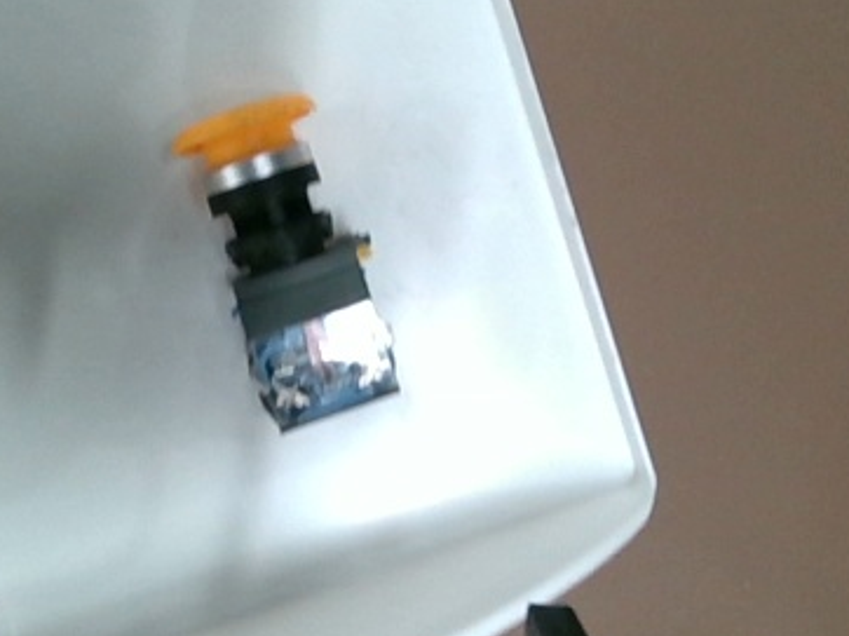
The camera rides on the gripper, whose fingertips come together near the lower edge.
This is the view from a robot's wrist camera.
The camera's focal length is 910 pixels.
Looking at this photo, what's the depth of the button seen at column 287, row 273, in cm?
Approximately 23.5 cm.

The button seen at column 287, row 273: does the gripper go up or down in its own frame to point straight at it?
Up.

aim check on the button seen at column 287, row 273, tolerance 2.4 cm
No.

